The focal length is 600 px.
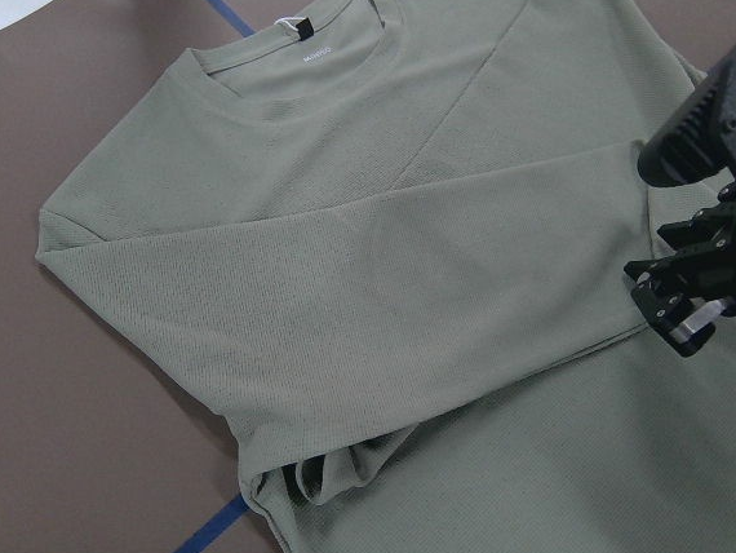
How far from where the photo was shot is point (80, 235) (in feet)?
1.312

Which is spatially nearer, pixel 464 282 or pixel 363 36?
pixel 464 282

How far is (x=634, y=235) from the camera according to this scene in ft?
1.413

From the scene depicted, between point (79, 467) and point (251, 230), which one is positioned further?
point (251, 230)

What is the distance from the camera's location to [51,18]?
1.577 ft

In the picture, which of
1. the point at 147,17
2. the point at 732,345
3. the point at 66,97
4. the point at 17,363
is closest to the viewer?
the point at 17,363

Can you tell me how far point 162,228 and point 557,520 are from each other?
0.310 metres

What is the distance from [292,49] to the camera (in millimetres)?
483

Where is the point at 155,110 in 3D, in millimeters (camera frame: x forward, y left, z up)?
(448, 158, 123)

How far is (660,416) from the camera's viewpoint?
14.86 inches

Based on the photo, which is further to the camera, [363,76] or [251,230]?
[363,76]

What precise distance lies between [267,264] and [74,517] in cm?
18.6

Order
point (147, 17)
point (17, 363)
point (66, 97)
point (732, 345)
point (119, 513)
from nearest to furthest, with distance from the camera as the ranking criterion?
point (119, 513) < point (17, 363) < point (732, 345) < point (66, 97) < point (147, 17)

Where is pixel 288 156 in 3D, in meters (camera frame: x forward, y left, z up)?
(0.440, 0.058, 0.087)

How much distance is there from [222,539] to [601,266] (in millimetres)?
299

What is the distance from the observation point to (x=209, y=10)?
497 mm

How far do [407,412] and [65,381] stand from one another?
20.7 cm

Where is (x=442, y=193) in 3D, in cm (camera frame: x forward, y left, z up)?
(43.5, -5.4, 6.0)

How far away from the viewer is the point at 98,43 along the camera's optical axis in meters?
0.474

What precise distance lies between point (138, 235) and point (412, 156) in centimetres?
20.2

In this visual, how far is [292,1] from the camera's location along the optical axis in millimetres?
509

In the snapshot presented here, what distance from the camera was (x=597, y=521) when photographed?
1.142 ft

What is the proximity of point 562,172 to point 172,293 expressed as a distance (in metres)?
0.292
